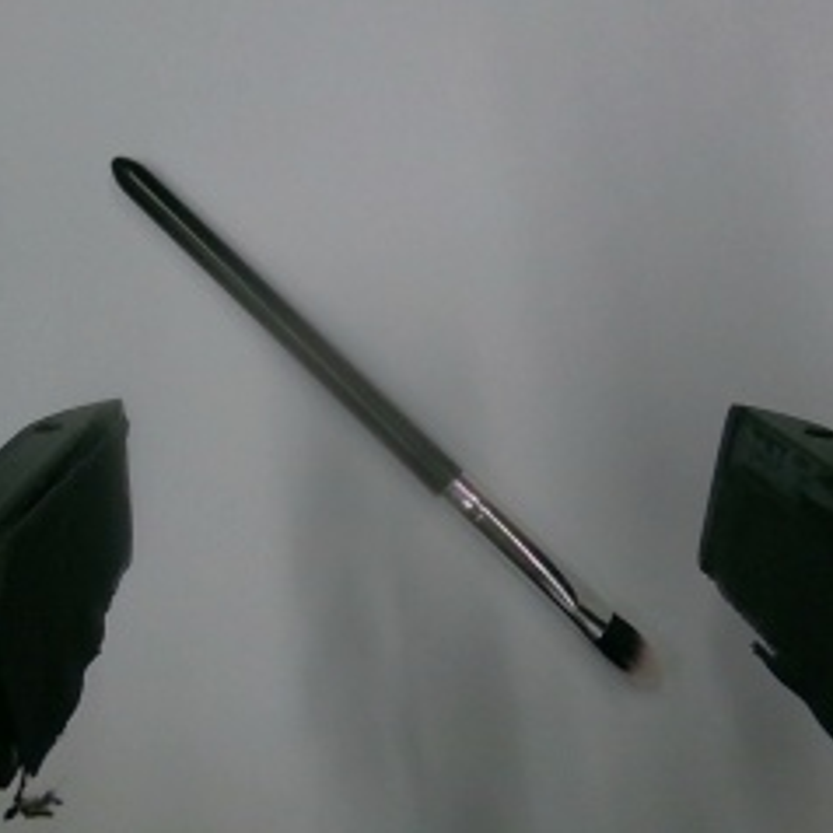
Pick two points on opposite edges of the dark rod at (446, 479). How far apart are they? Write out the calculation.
True span: about 15.5 cm
Opposite edges: (113, 163), (641, 663)
Span in pixels = sqrt((641 - 113)^2 + (663 - 163)^2) = 727 px
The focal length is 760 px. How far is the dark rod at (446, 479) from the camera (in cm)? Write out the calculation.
Depth = focal length * true span / span in pixels = 760 * 15.5 / 727 = 16.2 cm
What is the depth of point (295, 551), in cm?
15.8
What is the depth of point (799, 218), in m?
0.161
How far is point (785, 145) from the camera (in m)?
0.164
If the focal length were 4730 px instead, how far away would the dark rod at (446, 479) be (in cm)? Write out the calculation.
Depth = focal length * true span / span in pixels = 4730 * 15.5 / 727 = 100.8 cm
